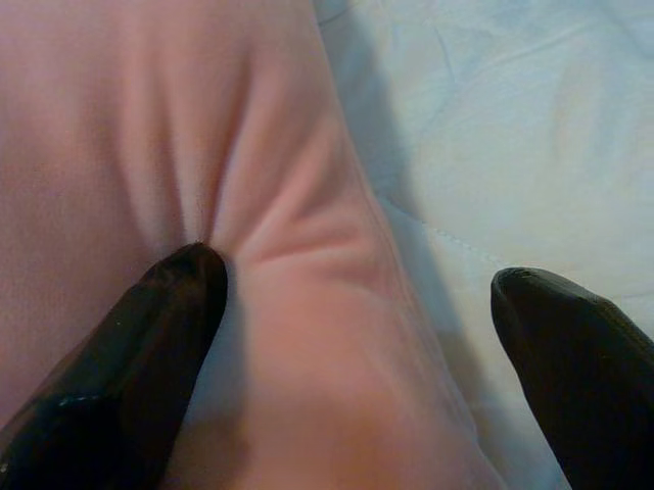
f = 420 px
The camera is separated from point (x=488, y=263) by 0.142m.
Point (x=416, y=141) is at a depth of 0.178m.
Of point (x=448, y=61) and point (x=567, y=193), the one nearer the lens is point (x=567, y=193).
